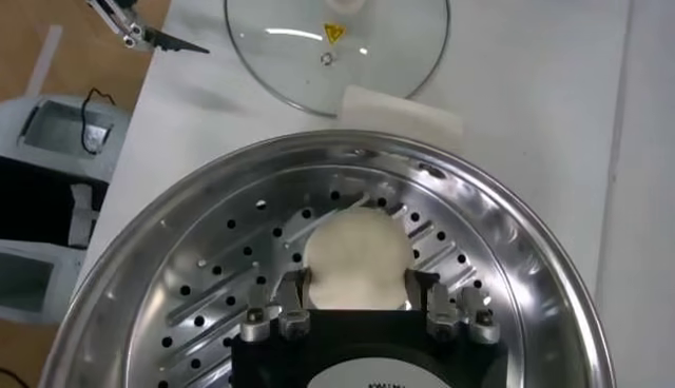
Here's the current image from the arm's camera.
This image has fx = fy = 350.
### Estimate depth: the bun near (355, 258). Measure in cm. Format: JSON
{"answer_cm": 22.9}

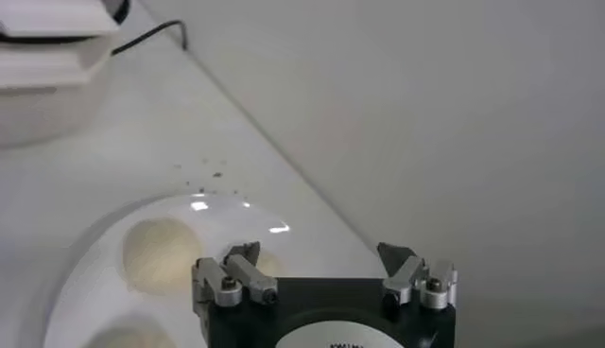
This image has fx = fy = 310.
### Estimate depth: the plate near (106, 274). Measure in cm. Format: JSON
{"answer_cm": 30.0}

